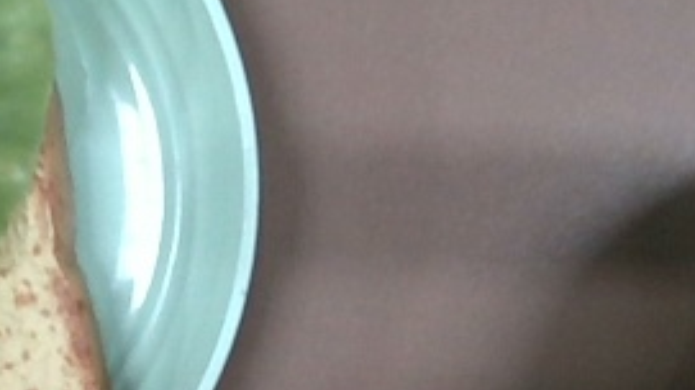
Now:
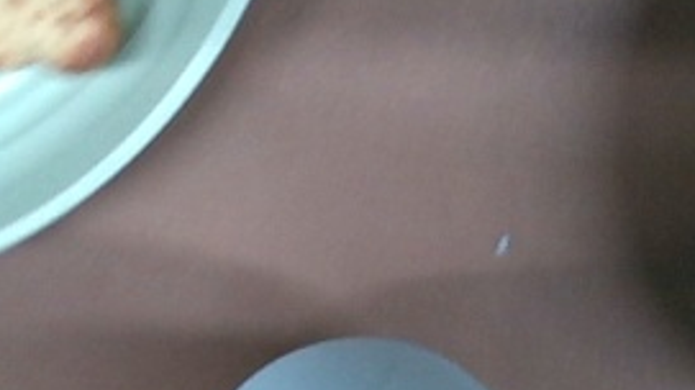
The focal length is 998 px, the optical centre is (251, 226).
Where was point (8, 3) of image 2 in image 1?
out of view
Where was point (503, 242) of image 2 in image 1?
out of view
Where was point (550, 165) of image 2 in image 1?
out of view
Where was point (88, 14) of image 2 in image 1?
out of view
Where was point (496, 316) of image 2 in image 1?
out of view
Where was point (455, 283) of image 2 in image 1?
out of view
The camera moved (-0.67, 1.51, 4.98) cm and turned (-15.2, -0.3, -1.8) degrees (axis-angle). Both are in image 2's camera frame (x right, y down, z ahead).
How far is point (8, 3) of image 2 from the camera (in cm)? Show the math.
In image 1: out of view, so can't triangulate
Depth by eye ≈ 16.6 cm
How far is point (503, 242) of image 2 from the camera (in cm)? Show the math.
In image 1: out of view, so can't triangulate
Depth by eye ≈ 20.5 cm
